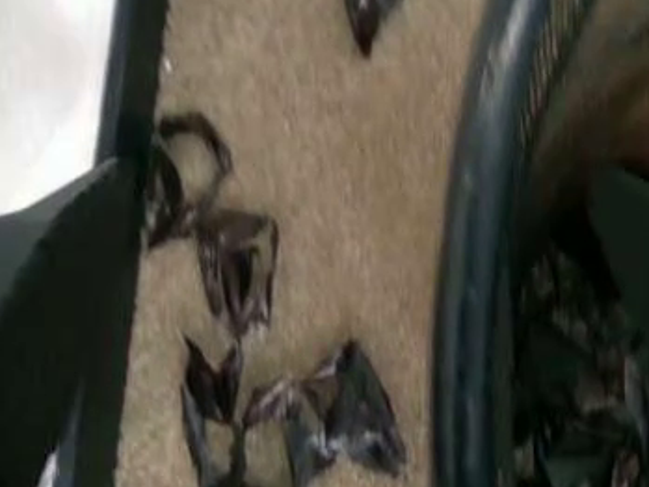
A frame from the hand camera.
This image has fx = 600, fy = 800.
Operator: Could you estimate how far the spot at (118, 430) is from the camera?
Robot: 39.4 cm
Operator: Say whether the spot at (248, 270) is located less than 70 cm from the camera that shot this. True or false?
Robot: true
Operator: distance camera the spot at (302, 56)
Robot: 42.2 cm
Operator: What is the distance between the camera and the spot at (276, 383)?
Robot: 39.1 cm
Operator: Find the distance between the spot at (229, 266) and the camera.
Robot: 40.5 cm
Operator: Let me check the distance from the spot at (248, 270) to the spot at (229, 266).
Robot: 1.3 cm
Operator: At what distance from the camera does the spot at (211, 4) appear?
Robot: 44.3 cm
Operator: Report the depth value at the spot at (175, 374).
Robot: 40.1 cm
